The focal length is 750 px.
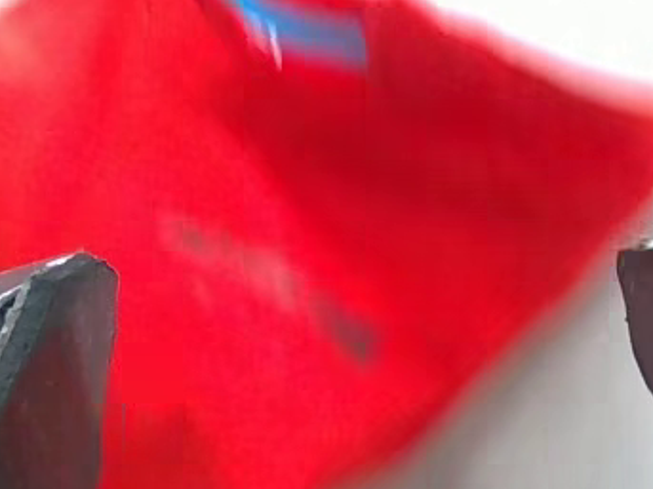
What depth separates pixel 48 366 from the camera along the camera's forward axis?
73 mm

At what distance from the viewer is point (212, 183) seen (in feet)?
0.607

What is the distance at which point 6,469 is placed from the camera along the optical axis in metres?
0.064

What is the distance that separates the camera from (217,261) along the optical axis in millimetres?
173

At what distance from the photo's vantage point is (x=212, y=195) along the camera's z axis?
0.602ft

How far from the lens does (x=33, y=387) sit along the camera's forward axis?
0.069 meters

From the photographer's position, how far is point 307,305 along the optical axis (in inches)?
6.39

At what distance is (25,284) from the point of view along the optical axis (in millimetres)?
77
